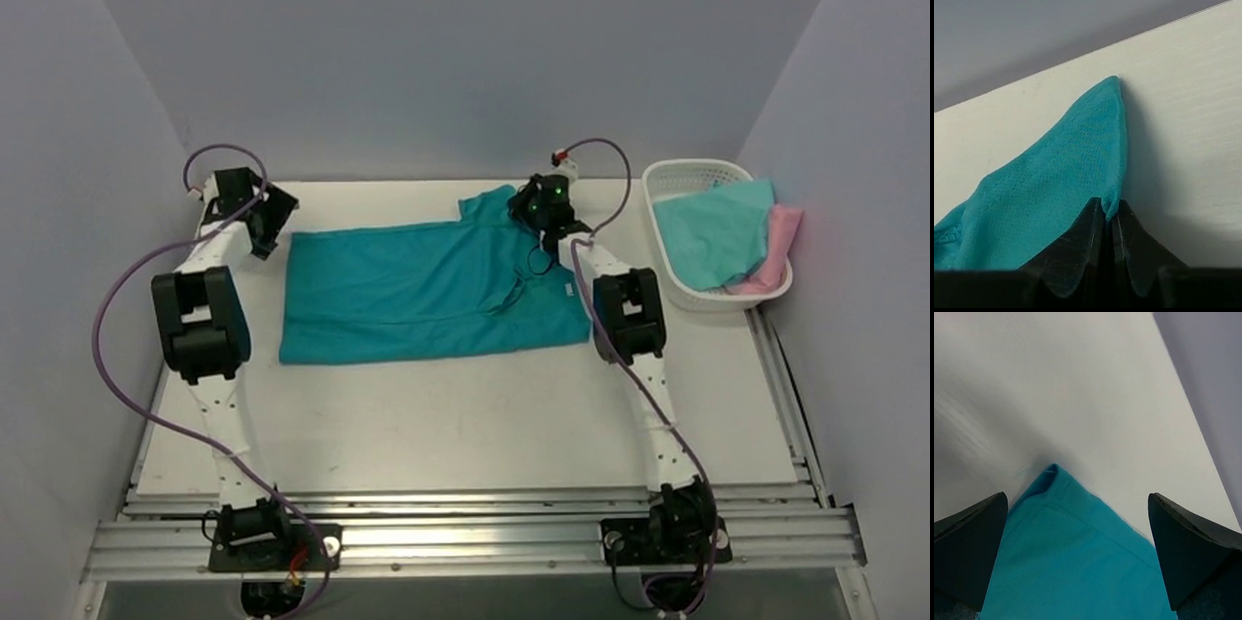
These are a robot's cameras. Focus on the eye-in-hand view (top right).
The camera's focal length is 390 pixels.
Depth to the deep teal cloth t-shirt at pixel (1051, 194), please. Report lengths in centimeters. Depth: 16.2 cm.
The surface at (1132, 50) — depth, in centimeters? Somewhere near 16.1 cm.
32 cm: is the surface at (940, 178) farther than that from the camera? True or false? false
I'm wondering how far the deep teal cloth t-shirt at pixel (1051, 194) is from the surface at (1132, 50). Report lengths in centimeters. Roughly 6.8 cm.
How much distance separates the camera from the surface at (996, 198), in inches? About 7.1 in.
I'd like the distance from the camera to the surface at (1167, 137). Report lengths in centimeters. About 14.1 cm.
